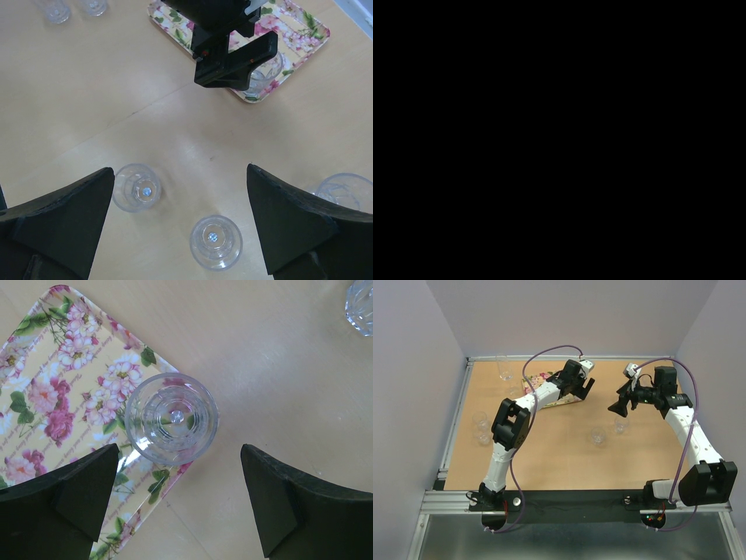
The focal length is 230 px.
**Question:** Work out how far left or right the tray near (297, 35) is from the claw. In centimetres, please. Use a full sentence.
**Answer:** The left/right gap between the gripper fingers and the tray near (297, 35) measures 21 centimeters right.

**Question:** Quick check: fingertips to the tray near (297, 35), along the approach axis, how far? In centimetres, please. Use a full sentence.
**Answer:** Along the tool axis, the tray near (297, 35) sits beyond the tool tip by 34 centimeters.

